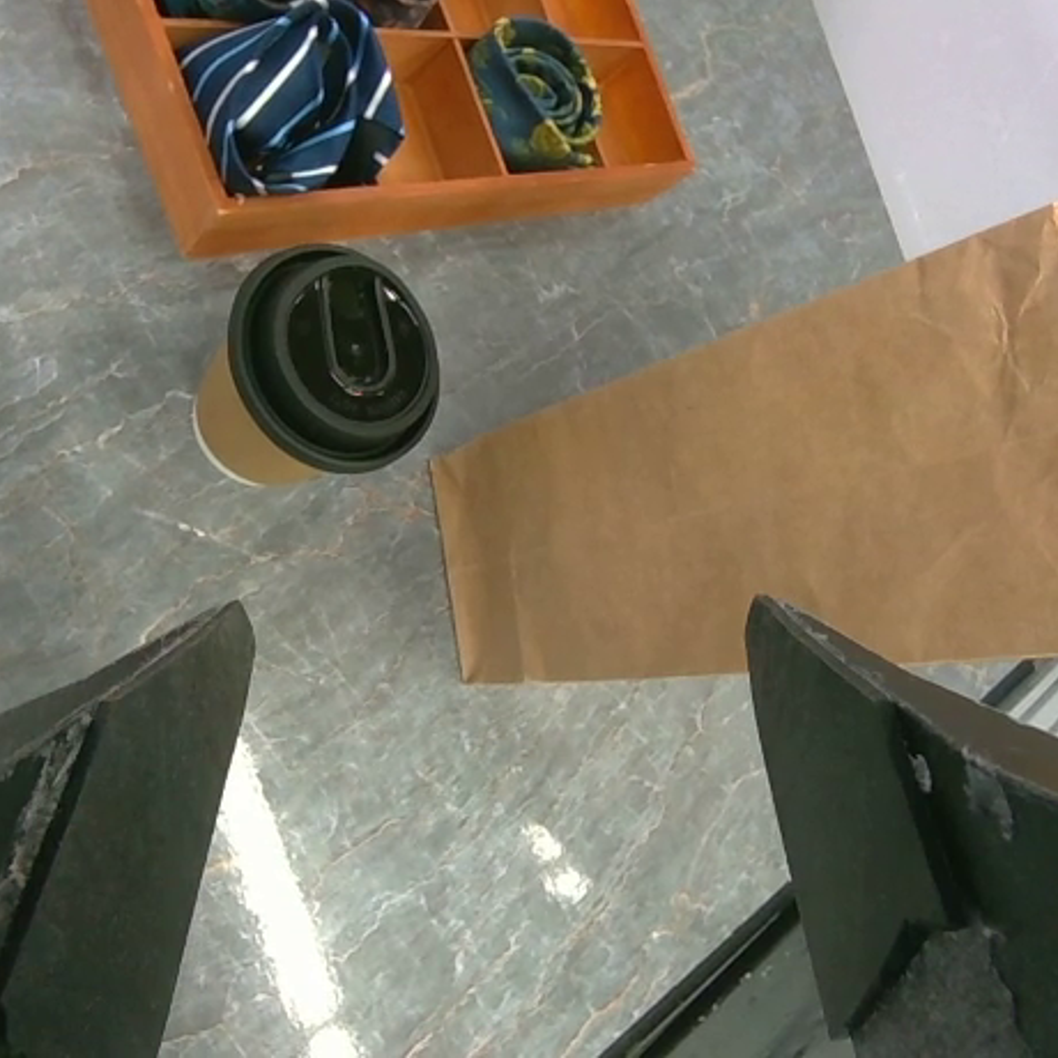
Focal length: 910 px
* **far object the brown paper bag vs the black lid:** The black lid.
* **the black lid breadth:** 7.9 centimetres.
